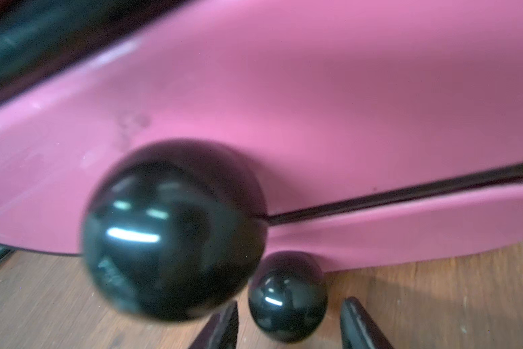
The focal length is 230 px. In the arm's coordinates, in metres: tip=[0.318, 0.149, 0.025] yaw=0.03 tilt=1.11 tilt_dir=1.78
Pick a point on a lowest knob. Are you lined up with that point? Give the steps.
Lowest knob: at (287, 296)
Where the gripper would land if lowered straight down: (294, 313)
Gap right in the picture ≈ 0.006 m, after correcting for the viewing angle (in raw pixels, the point is left of the landing spot)
Gap up in the picture ≈ 0.002 m
Picture right, in the arm's axes = (cos(yaw), sin(yaw)) = (cos(0.03), sin(0.03)) = (1.000, 0.030)
Picture up, in the arm's axes = (-sin(yaw), cos(yaw)) = (-0.030, 1.000)
Move = gap right × picture right + gap up × picture up = 0.006 × (1.000, 0.030) + 0.002 × (-0.030, 1.000) = (0.006, 0.002) m
Goal = tip + move = (0.318, 0.149) + (0.006, 0.002) = (0.324, 0.151) m
Length of the move = √(0.006² + 0.002²) = 0.006 m
Lined up (within 0.02 m)? 0.006 < 0.02, so yes
